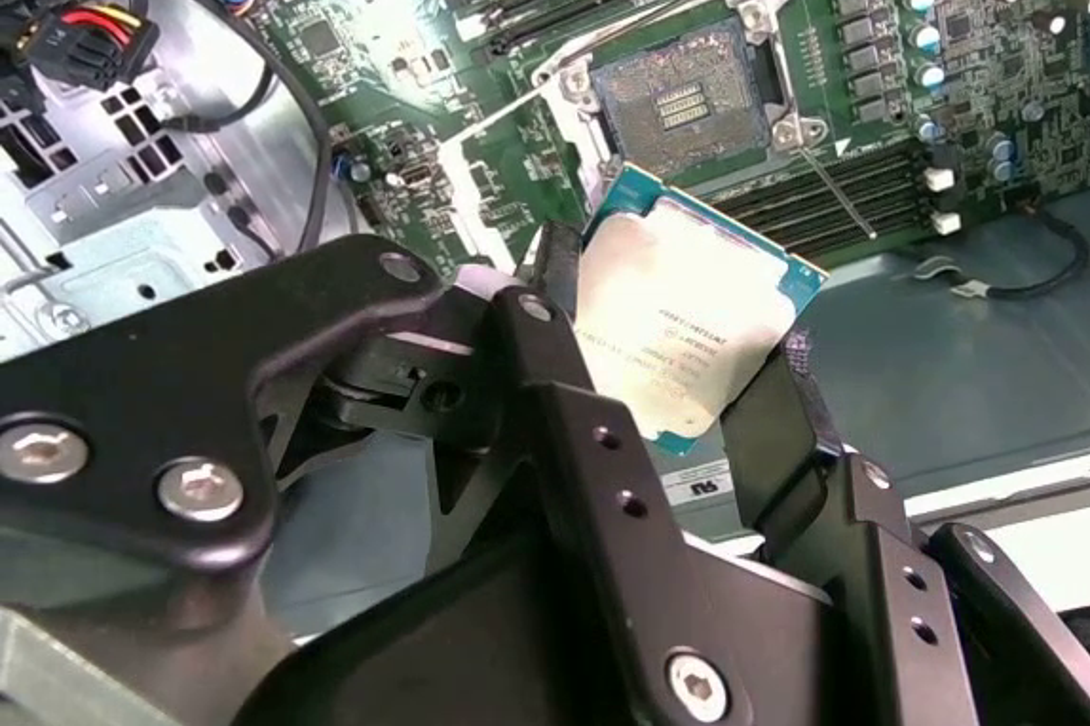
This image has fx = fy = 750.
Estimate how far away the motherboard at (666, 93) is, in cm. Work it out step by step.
True size ≈ 30.1 cm
Endpoints: (316, 93), (1089, 93)
Apparent size = 1089 − 316 = 773 px
Distance = focal length × true size ÷ apparent size = 750 × 30.1 ÷ 773 = 29.2 cm
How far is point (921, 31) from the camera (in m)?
0.270
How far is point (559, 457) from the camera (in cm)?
8.1
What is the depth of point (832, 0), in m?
0.270
